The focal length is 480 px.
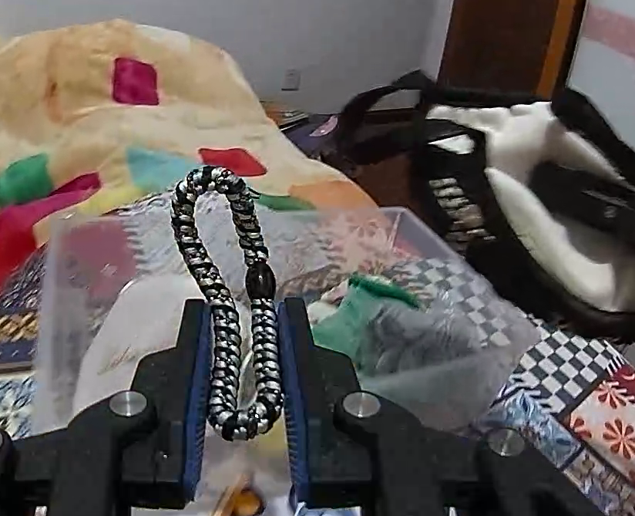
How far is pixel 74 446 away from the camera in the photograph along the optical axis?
0.207 ft

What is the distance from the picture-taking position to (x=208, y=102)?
0.806 meters

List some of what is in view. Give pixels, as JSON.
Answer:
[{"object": "black-and-white braided hair tie", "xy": [227, 305]}, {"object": "clear plastic bin", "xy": [92, 313]}]

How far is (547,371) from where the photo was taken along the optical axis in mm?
342

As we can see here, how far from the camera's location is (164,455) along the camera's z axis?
70 millimetres

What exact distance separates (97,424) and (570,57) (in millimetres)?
1447

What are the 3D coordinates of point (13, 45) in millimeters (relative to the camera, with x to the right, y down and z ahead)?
(-512, -352, 623)

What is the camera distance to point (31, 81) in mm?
613

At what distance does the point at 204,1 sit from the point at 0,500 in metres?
1.753

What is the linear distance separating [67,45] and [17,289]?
515 mm

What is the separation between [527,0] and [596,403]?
1.999 metres

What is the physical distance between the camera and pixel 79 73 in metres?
0.659

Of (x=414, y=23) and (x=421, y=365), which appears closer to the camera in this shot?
(x=421, y=365)

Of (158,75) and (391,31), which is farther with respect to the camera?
(391,31)

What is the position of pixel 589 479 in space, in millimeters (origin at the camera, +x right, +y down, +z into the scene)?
(183, 150, 251)

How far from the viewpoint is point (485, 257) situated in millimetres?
156

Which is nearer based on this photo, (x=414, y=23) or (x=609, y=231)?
(x=609, y=231)

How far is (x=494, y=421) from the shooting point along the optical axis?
28.7cm
